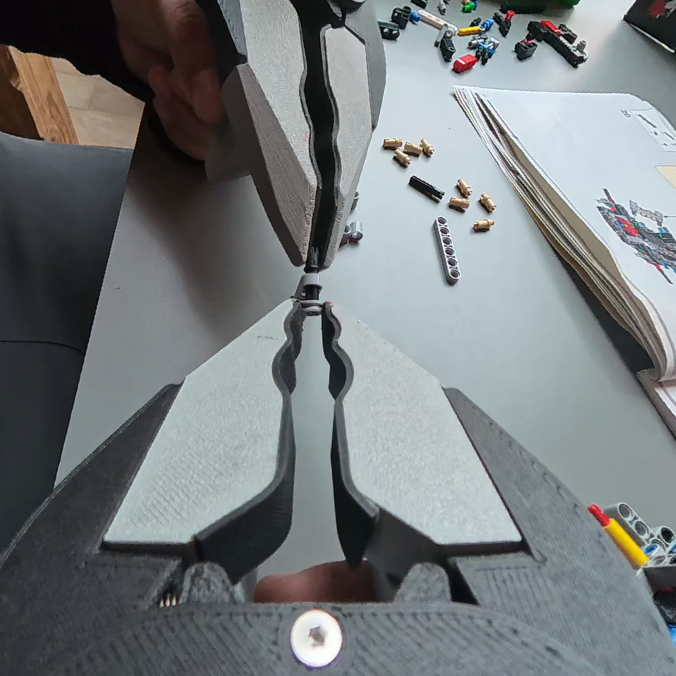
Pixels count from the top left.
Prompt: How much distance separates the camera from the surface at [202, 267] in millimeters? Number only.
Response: 210

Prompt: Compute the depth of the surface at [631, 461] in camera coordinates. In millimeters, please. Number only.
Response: 213

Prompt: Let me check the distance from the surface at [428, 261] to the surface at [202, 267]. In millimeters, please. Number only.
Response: 126

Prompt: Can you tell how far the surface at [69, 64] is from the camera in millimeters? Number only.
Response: 1272

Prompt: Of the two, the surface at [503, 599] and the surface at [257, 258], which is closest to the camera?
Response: surface at [503, 599]

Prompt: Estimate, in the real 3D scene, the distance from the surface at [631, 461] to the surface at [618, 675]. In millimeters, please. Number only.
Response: 195

